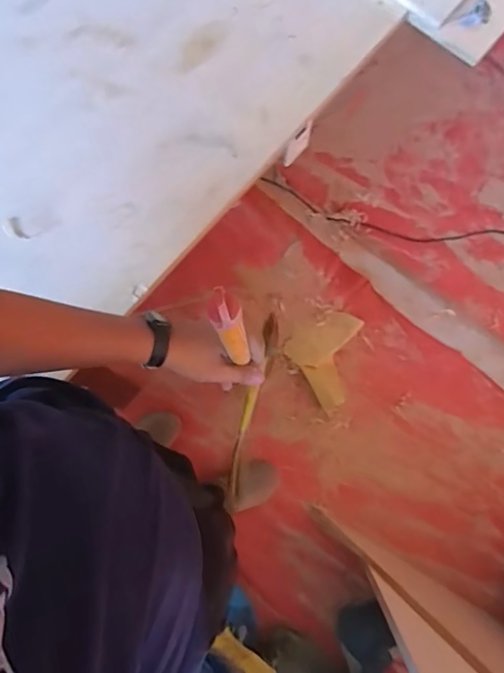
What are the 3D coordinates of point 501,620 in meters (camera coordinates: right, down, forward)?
(0.666, 0.755, 1.270)

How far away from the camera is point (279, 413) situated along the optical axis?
1478 mm

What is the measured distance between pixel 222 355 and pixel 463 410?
3.811 ft

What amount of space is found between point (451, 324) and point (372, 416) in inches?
15.73

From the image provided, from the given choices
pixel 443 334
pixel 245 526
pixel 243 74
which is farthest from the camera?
pixel 443 334

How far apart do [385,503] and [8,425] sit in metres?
1.304

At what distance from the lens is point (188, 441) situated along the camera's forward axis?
4.719ft

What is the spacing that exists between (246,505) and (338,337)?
1.856 feet

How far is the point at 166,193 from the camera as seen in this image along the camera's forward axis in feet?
2.488

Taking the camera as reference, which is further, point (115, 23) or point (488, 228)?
point (488, 228)

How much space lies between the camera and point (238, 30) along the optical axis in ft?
2.685

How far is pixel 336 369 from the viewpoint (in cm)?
144.5

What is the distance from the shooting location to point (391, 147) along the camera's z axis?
1658 millimetres

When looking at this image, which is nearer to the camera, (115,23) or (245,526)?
(115,23)

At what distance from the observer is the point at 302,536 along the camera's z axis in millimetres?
1431

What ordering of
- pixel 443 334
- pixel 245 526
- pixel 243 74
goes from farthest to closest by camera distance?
pixel 443 334 → pixel 245 526 → pixel 243 74

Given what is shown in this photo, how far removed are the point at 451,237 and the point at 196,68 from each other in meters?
1.094

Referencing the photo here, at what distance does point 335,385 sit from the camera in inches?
55.91

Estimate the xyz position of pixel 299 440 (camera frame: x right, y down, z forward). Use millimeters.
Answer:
(147, 319, 1464)

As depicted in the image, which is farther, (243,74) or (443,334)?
(443,334)

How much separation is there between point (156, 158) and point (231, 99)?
15.9 cm

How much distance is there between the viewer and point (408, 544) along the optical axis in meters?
1.446

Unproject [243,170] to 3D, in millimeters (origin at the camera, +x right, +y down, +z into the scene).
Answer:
(-13, -263, 759)
